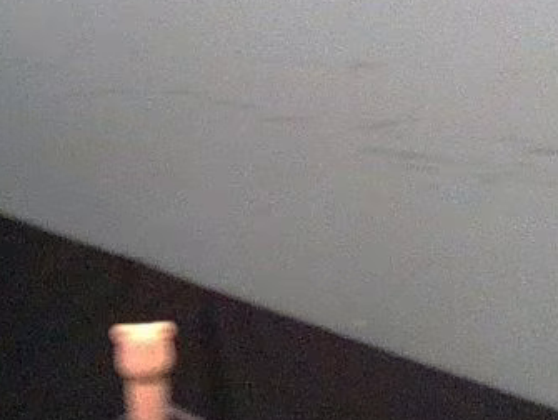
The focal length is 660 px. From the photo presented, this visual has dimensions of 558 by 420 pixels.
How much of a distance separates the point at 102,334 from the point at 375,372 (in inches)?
8.78

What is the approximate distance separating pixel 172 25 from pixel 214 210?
16.2 centimetres

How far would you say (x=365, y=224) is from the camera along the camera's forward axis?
1.673 feet

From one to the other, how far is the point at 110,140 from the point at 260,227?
18.3 centimetres

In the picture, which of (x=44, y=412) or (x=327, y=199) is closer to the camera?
(x=44, y=412)

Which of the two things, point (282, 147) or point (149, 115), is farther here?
point (149, 115)

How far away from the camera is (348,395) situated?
464 millimetres

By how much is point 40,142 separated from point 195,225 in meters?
0.216

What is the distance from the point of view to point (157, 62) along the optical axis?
57.5 cm

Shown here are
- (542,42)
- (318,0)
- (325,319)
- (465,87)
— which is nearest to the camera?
(542,42)

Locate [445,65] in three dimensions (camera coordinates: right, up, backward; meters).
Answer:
(0.109, 0.094, -0.441)

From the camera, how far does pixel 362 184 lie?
50.2 cm

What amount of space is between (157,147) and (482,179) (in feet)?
0.973

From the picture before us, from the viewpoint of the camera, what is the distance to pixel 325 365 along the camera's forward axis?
495 millimetres

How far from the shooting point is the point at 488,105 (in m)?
0.434

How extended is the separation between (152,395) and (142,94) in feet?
1.316

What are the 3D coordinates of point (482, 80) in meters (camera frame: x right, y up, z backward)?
(0.130, 0.083, -0.432)

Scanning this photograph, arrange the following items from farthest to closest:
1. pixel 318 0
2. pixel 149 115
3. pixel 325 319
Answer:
pixel 149 115
pixel 325 319
pixel 318 0

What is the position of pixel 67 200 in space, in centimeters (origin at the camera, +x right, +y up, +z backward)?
(-22.9, 1.0, -70.1)

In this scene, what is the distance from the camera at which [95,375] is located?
47.8 cm

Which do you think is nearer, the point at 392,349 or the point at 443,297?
the point at 443,297

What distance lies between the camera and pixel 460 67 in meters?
0.437

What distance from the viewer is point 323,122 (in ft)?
1.655
